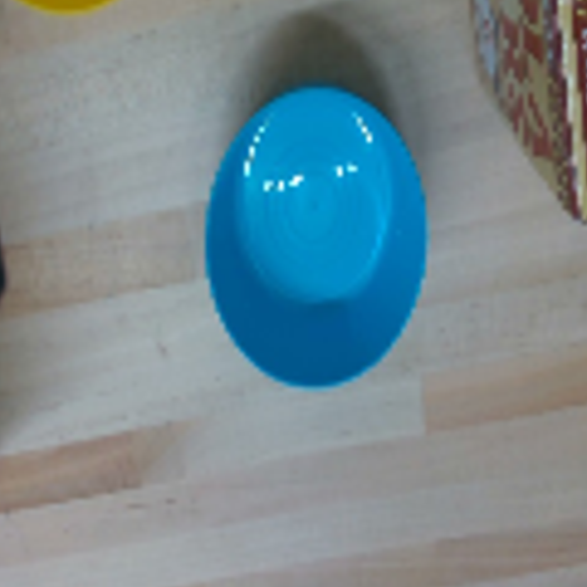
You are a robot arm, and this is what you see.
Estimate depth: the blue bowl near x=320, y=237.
36.3 cm

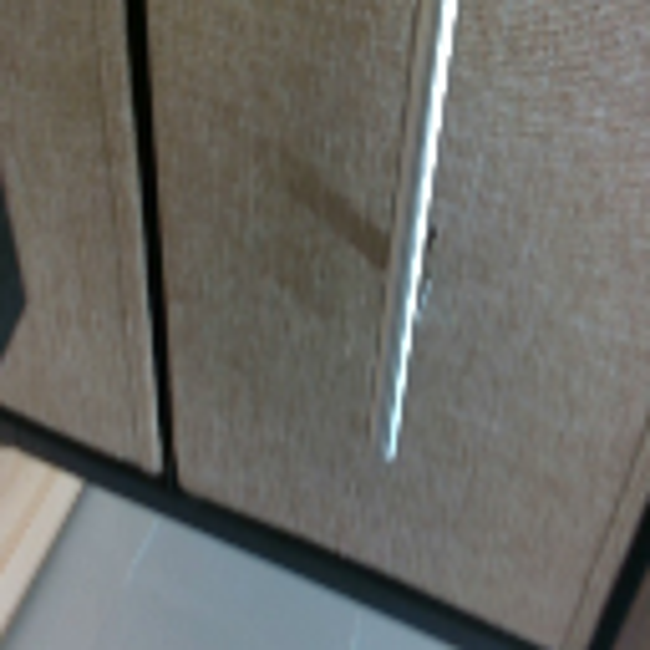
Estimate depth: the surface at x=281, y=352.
25.7 cm

